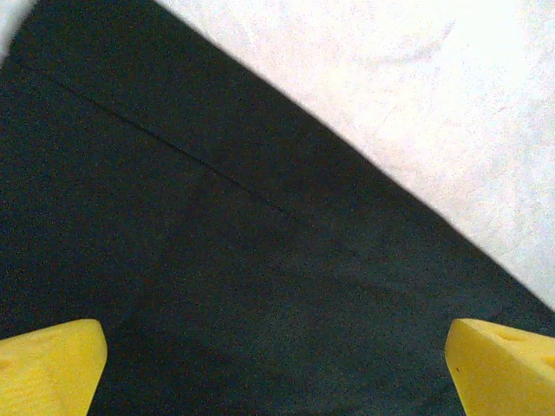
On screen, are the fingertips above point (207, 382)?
Yes.
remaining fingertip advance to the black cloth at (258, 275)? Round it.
Approximately 6 cm.
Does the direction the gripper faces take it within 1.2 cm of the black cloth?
No.
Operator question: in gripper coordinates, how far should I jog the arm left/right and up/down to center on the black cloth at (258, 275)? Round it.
Left 1 cm; down 2 cm.
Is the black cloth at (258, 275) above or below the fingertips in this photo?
Above.
